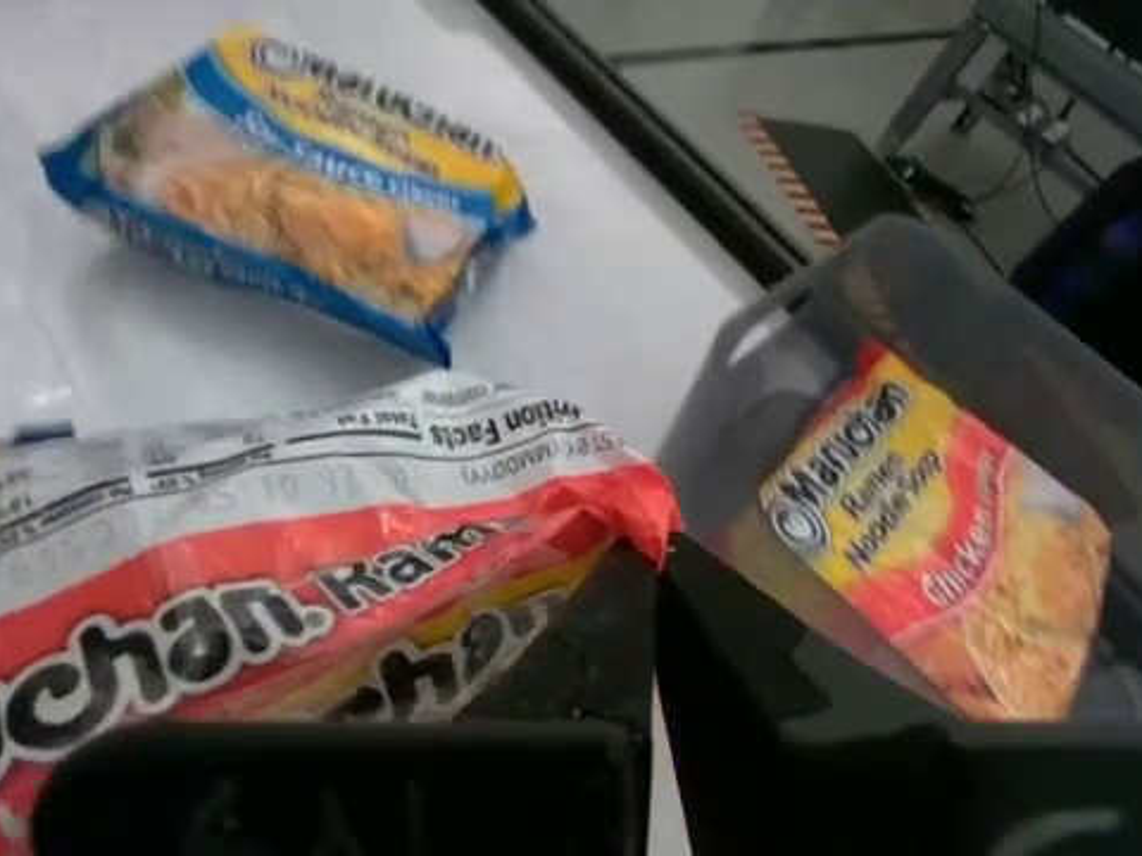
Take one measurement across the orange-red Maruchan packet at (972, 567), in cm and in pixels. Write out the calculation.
True size ≈ 10.6 cm
Endpoints: (805, 438), (1086, 655)
Apparent size = sqrt((1086 - 805)^2 + (655 - 438)^2) = 355 px
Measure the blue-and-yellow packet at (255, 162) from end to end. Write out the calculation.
True size ≈ 12.2 cm
Endpoints: (117, 104), (476, 256)
Apparent size = sqrt((476 - 117)^2 + (256 - 104)^2) = 390 px
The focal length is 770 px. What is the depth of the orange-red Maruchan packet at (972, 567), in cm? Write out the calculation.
Distance from the camera = focal length * true size / apparent size = 770 * 10.6 / 355 = 23.0 cm
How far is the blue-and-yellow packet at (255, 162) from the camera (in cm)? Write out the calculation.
Distance from the camera = focal length * true size / apparent size = 770 * 12.2 / 390 = 24.1 cm
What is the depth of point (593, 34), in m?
2.367
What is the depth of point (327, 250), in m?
0.236
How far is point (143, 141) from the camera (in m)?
0.237
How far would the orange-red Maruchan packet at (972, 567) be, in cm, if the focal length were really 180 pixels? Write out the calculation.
Distance from the camera = focal length * true size / apparent size = 180 * 10.6 / 355 = 5.4 cm
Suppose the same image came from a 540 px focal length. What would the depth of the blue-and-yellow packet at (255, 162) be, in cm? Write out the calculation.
Distance from the camera = focal length * true size / apparent size = 540 * 12.2 / 390 = 16.9 cm
